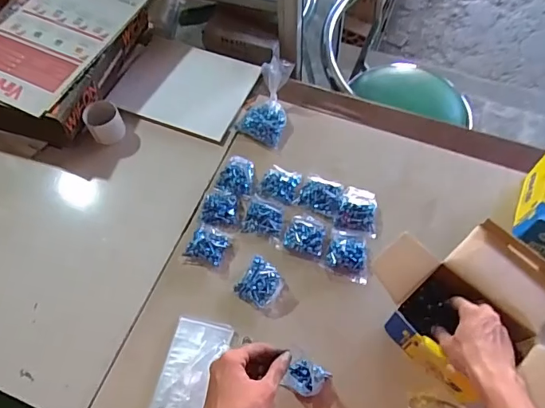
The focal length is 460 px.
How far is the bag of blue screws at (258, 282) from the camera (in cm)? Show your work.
Opposite edges: (273, 265), (247, 303)
Actual span: about 6.7 cm
Apparent span = sqrt((273 - 247)^2 + (303 - 265)^2) = 46 px
Distance = focal length * actual span / apparent span = 460 * 6.7 / 46 = 67.0 cm
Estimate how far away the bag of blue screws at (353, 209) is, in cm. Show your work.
Opposite edges: (364, 189), (354, 232)
Actual span: about 7.0 cm
Apparent span = sqrt((364 - 354)^2 + (232 - 189)^2) = 44 px
Distance = focal length * actual span / apparent span = 460 * 7.0 / 44 = 73.2 cm
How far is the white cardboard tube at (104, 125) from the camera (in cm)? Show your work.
Opposite edges: (92, 102), (116, 142)
Actual span: about 8.4 cm
Apparent span = sqrt((116 - 92)^2 + (142 - 102)^2) = 47 px
Distance = focal length * actual span / apparent span = 460 * 8.4 / 47 = 82.2 cm
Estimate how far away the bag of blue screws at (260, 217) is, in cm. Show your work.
Opposite edges: (245, 213), (283, 221)
Actual span: about 6.3 cm
Apparent span = sqrt((283 - 245)^2 + (221 - 213)^2) = 39 px
Distance = focal length * actual span / apparent span = 460 * 6.3 / 39 = 74.3 cm
